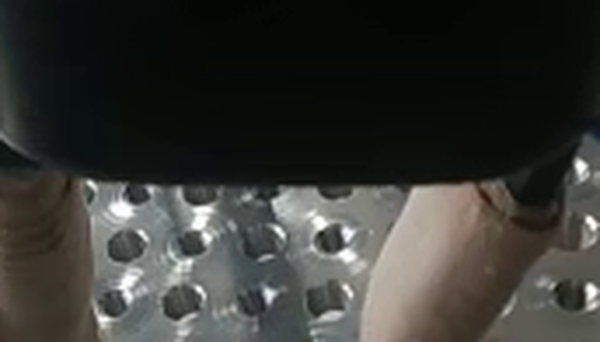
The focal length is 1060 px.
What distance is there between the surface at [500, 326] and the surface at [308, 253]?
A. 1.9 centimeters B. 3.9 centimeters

B

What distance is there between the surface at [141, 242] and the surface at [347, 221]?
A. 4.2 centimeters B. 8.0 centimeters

A

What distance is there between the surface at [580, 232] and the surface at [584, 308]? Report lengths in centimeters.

1.6 centimeters

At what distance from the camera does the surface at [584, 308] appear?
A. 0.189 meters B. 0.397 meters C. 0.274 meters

A

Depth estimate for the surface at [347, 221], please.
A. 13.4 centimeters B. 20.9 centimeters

B

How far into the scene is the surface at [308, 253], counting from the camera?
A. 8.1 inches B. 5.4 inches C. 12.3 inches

A

